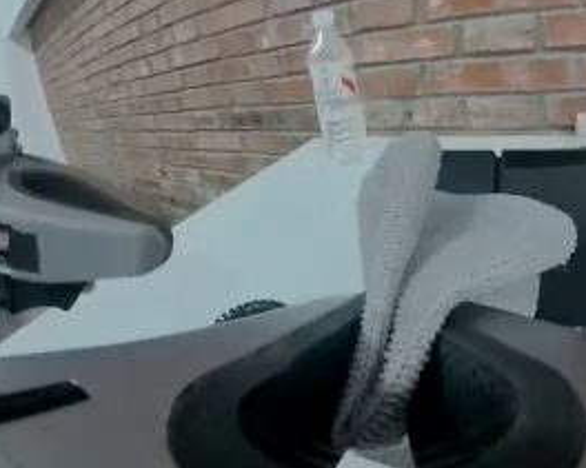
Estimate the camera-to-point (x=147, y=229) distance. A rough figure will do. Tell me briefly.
Depth: 178 millimetres.
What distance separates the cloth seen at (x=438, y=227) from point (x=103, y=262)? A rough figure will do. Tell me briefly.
I'd say 158 millimetres.
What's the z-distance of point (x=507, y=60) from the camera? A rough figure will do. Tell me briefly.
Its depth is about 365 millimetres.
